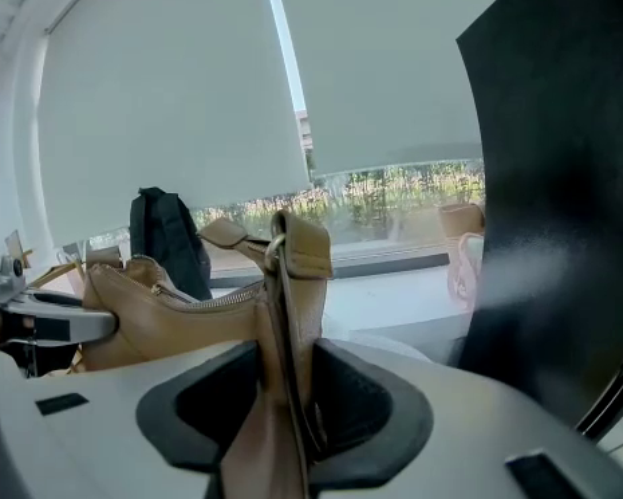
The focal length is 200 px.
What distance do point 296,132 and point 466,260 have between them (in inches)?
25.49

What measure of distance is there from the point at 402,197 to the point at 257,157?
56.8cm

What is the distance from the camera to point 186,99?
545mm

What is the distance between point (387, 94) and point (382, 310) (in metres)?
0.653

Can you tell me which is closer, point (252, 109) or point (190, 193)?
point (252, 109)

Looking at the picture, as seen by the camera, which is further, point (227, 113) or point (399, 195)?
point (399, 195)

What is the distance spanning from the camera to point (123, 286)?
0.132 metres

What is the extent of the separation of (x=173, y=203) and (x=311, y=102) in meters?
0.567

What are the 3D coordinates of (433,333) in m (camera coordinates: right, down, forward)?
(0.346, 0.237, 0.515)

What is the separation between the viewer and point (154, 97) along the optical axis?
0.529 m

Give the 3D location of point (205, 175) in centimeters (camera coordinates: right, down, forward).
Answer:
(-38.3, -27.1, 64.4)

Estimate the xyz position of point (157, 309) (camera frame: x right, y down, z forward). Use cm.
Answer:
(-12.3, 5.0, 13.3)

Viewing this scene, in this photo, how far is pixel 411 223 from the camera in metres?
0.785

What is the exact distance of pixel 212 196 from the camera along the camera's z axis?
2.206ft

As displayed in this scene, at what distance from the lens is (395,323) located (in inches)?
20.31

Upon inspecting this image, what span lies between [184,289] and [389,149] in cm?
80.2

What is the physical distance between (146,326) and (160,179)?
0.774 meters

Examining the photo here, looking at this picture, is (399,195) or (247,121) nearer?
(247,121)

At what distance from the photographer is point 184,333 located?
0.129 m

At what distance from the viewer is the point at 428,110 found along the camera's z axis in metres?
0.514

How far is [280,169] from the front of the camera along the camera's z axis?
2.111 feet
